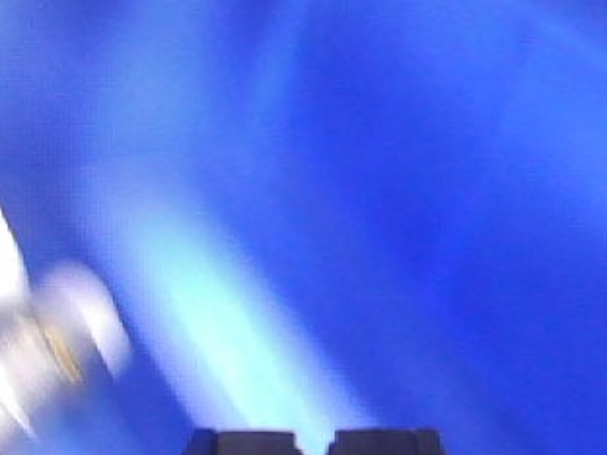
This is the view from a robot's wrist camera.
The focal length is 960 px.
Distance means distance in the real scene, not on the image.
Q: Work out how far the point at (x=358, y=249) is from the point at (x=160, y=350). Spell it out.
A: Ten centimetres.
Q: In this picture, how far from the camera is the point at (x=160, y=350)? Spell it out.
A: Thirty-nine centimetres.
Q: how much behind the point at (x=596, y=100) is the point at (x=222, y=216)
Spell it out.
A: Twelve centimetres.
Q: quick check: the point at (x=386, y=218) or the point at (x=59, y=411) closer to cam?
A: The point at (x=59, y=411).
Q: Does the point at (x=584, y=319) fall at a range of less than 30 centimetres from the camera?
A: No.
